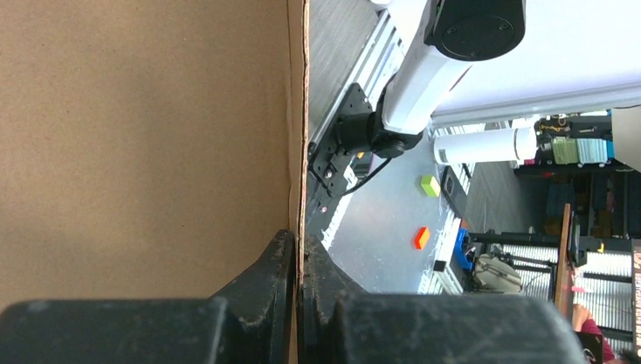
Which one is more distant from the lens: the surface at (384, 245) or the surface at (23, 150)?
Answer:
The surface at (384, 245).
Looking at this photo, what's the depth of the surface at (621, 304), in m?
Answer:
3.23 m.
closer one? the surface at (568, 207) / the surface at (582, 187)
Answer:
The surface at (568, 207).
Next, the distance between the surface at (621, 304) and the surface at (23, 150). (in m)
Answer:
4.16 m.
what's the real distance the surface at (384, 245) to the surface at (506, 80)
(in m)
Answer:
0.44 m.
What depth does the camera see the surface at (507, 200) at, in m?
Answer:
4.51 m.
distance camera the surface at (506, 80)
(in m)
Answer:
0.82 m.
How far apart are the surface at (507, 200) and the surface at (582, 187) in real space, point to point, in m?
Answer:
1.74 m.
